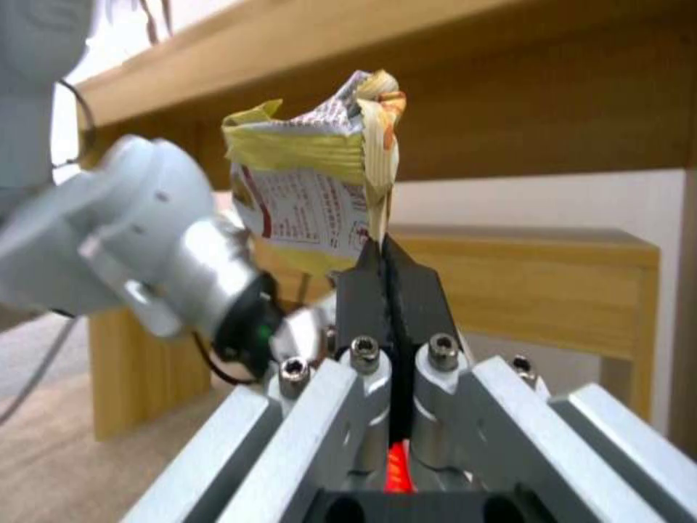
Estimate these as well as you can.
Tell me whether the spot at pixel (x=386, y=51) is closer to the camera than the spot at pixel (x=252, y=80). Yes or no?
yes
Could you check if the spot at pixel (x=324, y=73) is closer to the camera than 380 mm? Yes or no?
no
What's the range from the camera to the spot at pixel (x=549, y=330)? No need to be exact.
398 mm from the camera.
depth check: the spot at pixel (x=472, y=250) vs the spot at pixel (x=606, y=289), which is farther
The spot at pixel (x=472, y=250), it's more distant.
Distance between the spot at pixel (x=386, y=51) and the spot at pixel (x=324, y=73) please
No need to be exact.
roughly 104 mm
